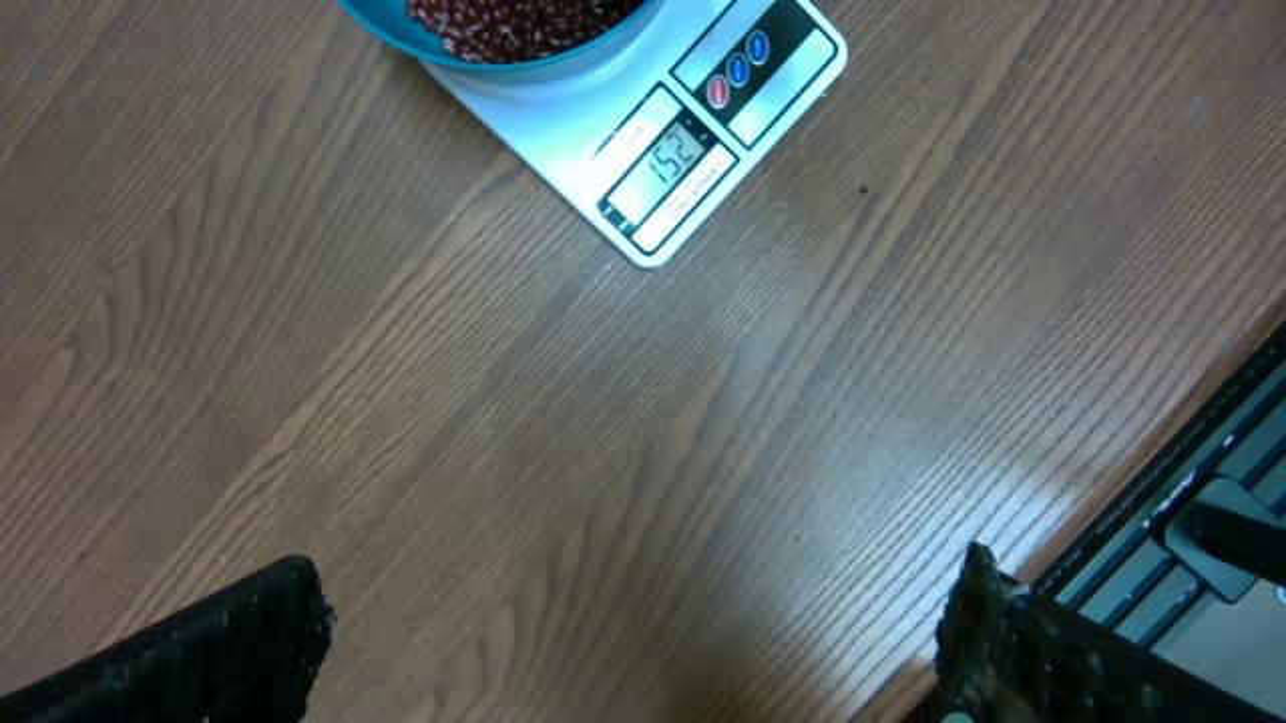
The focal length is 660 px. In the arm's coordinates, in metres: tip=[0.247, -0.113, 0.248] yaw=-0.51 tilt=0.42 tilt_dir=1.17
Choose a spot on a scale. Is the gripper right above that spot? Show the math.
Scale: pixel (646, 131)
Going straight down, the gripper lands at: (665, 408)
Error right in the image ≈ -0.011 m
Error up in the image ≈ 0.142 m
Image right, in the arm's axes = (cos(yaw), sin(yaw)) = (cos(-0.51), sin(-0.51)) = (0.873, -0.488)
Image up, in the arm's axes = (-sin(yaw), cos(yaw)) = (0.488, 0.873)
Move = error right × image right + error up × image up = -0.011 × (0.873, -0.488) + 0.142 × (0.488, 0.873) = (0.060, 0.129) m
Goal = tip + move = (0.247, -0.113) + (0.060, 0.129) = (0.307, 0.016) m
Distance to move = √(0.060² + 0.129²) = 0.142 m
Lined up (within 0.02 m)? 0.142 ≥ 0.02, so no
